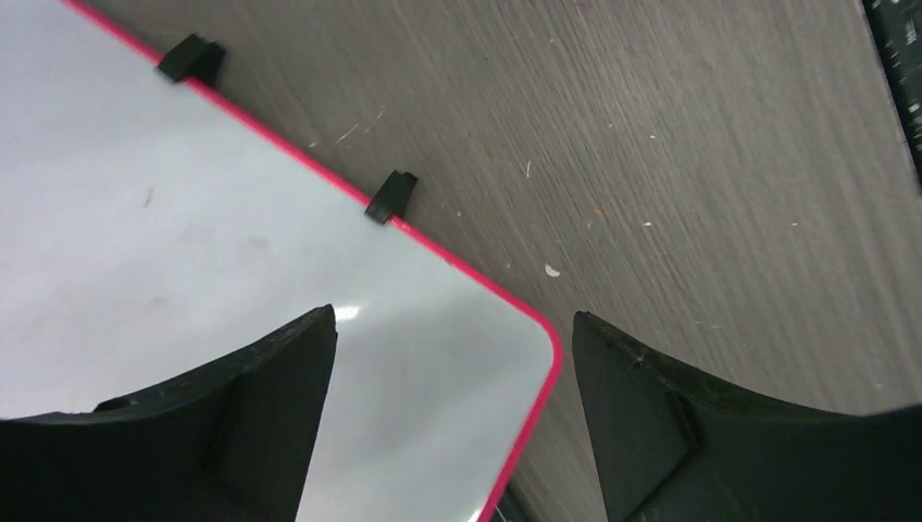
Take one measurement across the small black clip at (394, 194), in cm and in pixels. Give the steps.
True size ≈ 3.5 cm
Edges: (378, 222), (408, 172)
Apparent size = sqrt((408 - 378)^2 + (222 - 172)^2) = 58 px
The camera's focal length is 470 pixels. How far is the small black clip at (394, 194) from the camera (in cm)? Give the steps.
Distance from the camera = focal length * true size / apparent size = 470 * 3.5 / 58 = 28.4 cm
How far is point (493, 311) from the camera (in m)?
0.27
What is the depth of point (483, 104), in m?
0.27
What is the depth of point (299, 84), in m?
0.29
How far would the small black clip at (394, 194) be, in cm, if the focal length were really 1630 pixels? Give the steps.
Distance from the camera = focal length * true size / apparent size = 1630 * 3.5 / 58 = 98.4 cm
